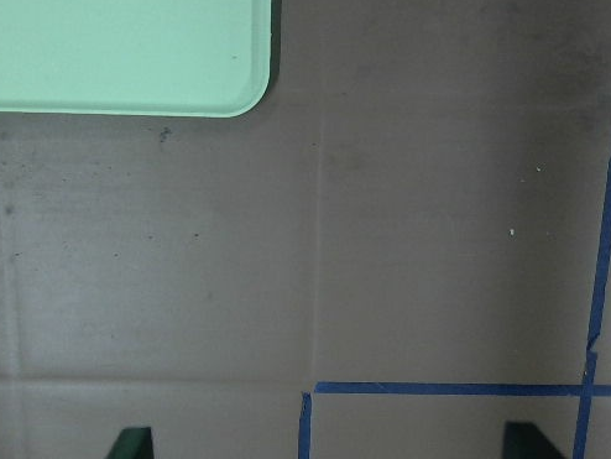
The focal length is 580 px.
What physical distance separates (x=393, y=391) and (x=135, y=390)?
0.714 feet

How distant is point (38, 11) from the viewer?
0.420 m

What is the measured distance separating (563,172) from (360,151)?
0.526 feet

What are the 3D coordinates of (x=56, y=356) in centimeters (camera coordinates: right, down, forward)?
(-20.8, 10.6, 47.1)

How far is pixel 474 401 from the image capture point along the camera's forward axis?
0.492 metres

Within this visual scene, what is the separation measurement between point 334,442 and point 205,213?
22.4cm

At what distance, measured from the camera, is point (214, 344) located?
474mm

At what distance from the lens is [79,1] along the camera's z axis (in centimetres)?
42.0

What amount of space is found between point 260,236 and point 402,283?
0.399ft

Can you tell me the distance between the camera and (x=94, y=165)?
444 mm

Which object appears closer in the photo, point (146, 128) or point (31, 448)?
point (146, 128)

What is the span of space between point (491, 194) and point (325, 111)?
146mm

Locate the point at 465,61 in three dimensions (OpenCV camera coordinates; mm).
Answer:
(121, -127, 441)

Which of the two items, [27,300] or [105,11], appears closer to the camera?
[105,11]

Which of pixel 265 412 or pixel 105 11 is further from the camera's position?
pixel 265 412

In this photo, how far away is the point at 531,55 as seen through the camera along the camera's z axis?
0.443m

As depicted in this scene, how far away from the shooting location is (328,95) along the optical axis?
0.442 m

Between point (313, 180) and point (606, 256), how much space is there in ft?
0.803

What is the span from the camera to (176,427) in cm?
48.6

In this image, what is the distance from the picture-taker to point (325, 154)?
45.0 centimetres

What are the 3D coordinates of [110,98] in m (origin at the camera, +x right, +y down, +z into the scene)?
(-0.149, -0.100, 0.434)
